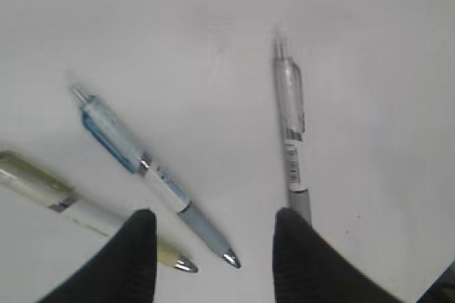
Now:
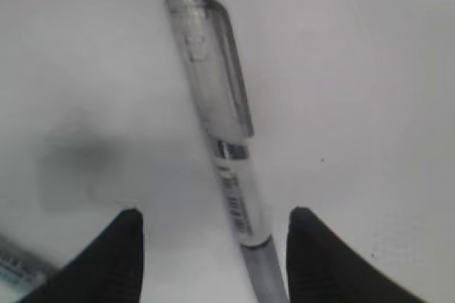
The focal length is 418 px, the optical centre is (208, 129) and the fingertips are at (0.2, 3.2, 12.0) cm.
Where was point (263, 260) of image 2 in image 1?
[302, 200]
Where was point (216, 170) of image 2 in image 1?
[285, 147]
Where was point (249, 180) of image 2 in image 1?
[301, 153]
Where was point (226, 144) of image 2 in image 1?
[294, 131]
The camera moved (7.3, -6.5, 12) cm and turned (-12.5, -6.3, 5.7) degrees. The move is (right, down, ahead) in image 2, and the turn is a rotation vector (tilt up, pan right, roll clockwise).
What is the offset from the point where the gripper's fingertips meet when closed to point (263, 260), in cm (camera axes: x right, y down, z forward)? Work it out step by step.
In image 1: (302, 200)
Lens distortion: small
Without the rotation = (302, 200) rotated by (12.5, 6.3, -5.7) degrees = (353, 97)
Parallax in y = 97 - 260 = -163 px
Pixels from centre = 97 - 129 = -32 px
Depth = (focal length * move down - pixels from centre * move ahead) / parallax = (418 * (-6.5) - (-32) * 12) / (-163) = (-2717 - (-384)) / (-163) = -2333 / (-163) = 14.3 cm
Right of the camera = (x - centre x) * depth / focal length = (263 - 208) * 14.3 / 418 = 1.9 cm
Down from the camera = (y - centre y) * depth / focal length = (260 - 129) * 14.3 / 418 = 4.5 cm
From the fingertips = (right, down, depth) - fingertips = (1.9, 4.5, 14.3) - (0.2, 3.2, 12.0) = (1.7, 1.3, 2.3) cm
Between the fingers? no
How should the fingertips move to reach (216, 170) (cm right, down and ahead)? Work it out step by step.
In image 1: (285, 147)
Lens distortion: small
Without the rotation = (285, 147) rotated by (12.5, 6.3, -5.7) degrees = (332, 44)
Parallax in y = 44 - 170 = -126 px
Pixels from centre = 44 - 129 = -85 px
Depth = (focal length * move down - pixels from centre * move ahead) / parallax = (418 * (-6.5) - (-85) * 12) / (-126) = (-2717 - (-1020)) / (-126) = -1697 / (-126) = 13.5 cm
Right of the camera = (x - centre x) * depth / focal length = (216 - 208) * 13.5 / 418 = 0.3 cm
Down from the camera = (y - centre y) * depth / focal length = (170 - 129) * 13.5 / 418 = 1.3 cm
From the fingertips = (right, down, depth) - fingertips = (0.3, 1.3, 13.5) - (0.2, 3.2, 12.0) = (0.1, -1.9, 1.5) cm
Between the fingers? no
